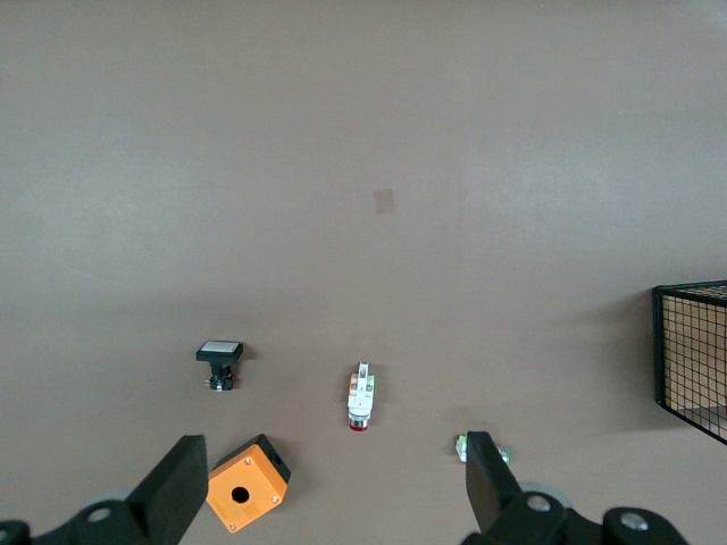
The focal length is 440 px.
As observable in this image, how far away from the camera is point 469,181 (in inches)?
21.58

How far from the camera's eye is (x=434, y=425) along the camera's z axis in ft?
1.90

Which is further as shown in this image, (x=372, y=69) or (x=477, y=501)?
(x=372, y=69)

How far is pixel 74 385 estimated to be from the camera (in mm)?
582

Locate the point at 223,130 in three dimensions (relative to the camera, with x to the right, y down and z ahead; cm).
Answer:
(-17.9, -18.4, 54.6)

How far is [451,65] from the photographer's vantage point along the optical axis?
534 mm

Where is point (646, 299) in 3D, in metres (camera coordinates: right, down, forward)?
(0.359, 0.028, 0.559)

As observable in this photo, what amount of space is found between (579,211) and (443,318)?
0.22 metres

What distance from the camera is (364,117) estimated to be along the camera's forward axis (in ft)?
1.78

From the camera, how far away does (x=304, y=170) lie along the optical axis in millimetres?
550

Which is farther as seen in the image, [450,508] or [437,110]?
[450,508]

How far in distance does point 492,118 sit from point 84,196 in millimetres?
524

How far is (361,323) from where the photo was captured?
568mm

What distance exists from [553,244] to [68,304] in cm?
63.1

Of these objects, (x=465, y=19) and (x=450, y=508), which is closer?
(x=465, y=19)

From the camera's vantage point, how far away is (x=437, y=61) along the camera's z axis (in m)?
0.53

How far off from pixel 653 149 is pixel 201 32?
1.890 ft
